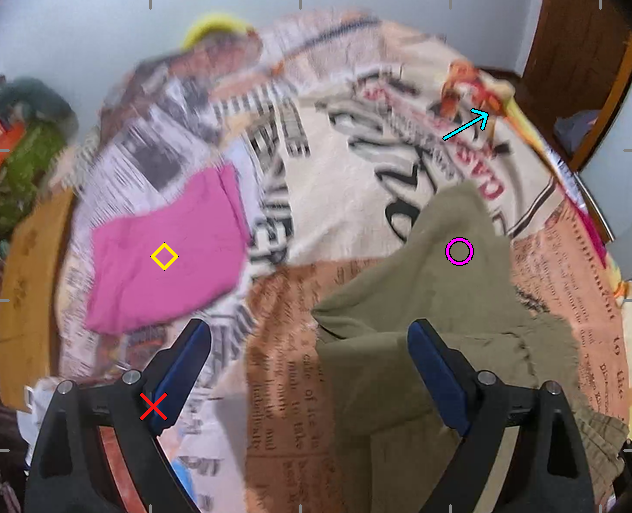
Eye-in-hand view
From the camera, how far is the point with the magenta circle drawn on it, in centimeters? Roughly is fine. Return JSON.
{"estimate_cm": 20}

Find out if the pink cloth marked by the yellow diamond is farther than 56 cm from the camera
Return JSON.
{"estimate": false}

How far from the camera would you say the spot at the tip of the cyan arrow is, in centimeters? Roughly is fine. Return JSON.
{"estimate_cm": 25}

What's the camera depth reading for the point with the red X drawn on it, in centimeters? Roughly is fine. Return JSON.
{"estimate_cm": 6}

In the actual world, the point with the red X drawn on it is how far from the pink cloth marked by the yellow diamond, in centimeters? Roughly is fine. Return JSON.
{"estimate_cm": 26}

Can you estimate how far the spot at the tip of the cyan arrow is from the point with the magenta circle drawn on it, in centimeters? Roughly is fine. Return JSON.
{"estimate_cm": 21}

